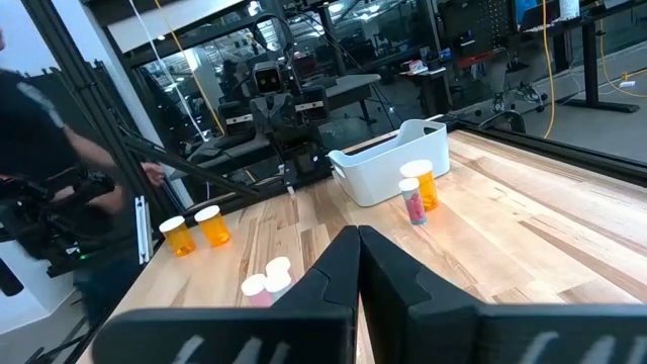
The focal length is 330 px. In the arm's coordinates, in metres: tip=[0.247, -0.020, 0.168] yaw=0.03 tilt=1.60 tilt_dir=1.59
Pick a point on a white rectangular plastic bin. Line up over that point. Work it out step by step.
White rectangular plastic bin: pixel (367, 176)
Going straight down, the gripper lands: below the picture
Error right in the picture: about 0.011 m
Error up in the picture: about 0.401 m
Picture right, in the arm's axes = (cos(yaw), sin(yaw)) = (cos(0.03), sin(0.03)) = (1.000, 0.030)
Picture up, in the arm's axes = (-sin(yaw), cos(yaw)) = (-0.030, 1.000)
Move = error right * picture right + error up * picture up = 0.011 * (1.000, 0.030) + 0.401 * (-0.030, 1.000) = (-0.001, 0.401) m
Target = tip + move = (0.247, -0.020) + (-0.001, 0.401) = (0.246, 0.381) m
Length of the move = sqrt((-0.001)^2 + 0.401^2) = 0.401 m
Lined up before the move (within 0.02 m)? 0.401 >= 0.02, so no
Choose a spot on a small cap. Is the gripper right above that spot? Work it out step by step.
Small cap: pixel (419, 167)
Going straight down, the gripper lands: below the picture
Error right in the picture: about 0.087 m
Error up in the picture: about 0.367 m
Picture right, in the arm's axes = (cos(yaw), sin(yaw)) = (cos(0.03), sin(0.03)) = (1.000, 0.030)
Picture up, in the arm's axes = (-sin(yaw), cos(yaw)) = (-0.030, 1.000)
Move = error right * picture right + error up * picture up = 0.087 * (1.000, 0.030) + 0.367 * (-0.030, 1.000) = (0.076, 0.370) m
Target = tip + move = (0.247, -0.020) + (0.076, 0.370) = (0.323, 0.350) m
Length of the move = sqrt(0.076^2 + 0.370^2) = 0.378 m
Lined up (within 0.02 m)? 0.378 >= 0.02, so no
